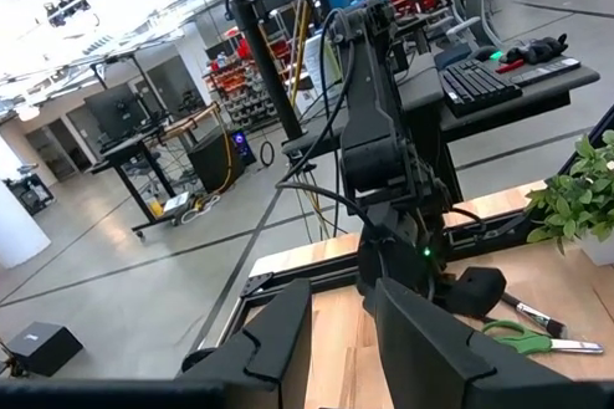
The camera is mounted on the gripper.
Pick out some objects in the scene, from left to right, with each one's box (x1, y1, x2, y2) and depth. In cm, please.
- black box: [7, 322, 83, 377]; 273.2 cm
- computer monitor: [85, 85, 148, 139]; 393.0 cm
- black computer tower: [188, 127, 245, 193]; 464.1 cm
- computer monitor: [205, 40, 235, 60]; 562.9 cm
- black keyboard: [439, 60, 522, 117]; 109.6 cm
- green scissors: [481, 319, 604, 354]; 46.5 cm
- black glove: [500, 34, 568, 65]; 112.5 cm
- black paintbrush: [502, 292, 568, 339]; 45.8 cm

